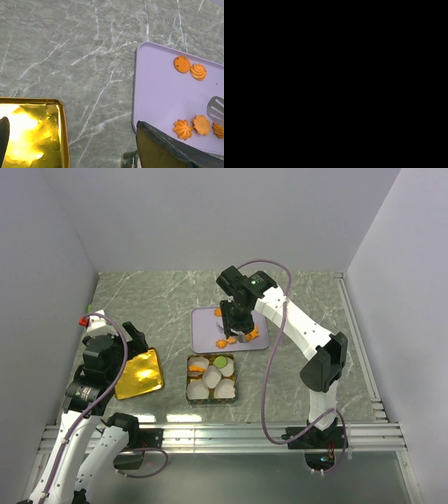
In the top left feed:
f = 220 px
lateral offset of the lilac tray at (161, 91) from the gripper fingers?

Right: 6.9 inches

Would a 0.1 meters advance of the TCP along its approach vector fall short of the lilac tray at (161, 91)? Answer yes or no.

Yes

